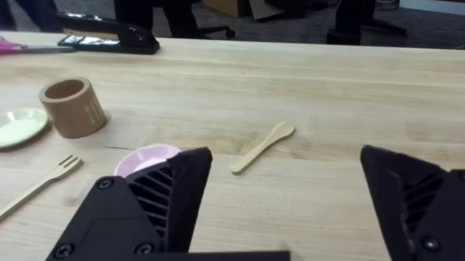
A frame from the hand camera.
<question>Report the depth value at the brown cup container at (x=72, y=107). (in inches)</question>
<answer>About 15.9 inches from the camera.</answer>
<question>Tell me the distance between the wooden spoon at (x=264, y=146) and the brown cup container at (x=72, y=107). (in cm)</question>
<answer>Approximately 23.8 centimeters.</answer>
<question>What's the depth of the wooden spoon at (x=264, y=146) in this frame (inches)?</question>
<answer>I'd estimate 16.1 inches.</answer>
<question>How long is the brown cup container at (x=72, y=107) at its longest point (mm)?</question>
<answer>around 80 millimeters</answer>
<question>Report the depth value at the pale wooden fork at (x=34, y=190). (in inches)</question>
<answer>Roughly 14.1 inches from the viewpoint.</answer>
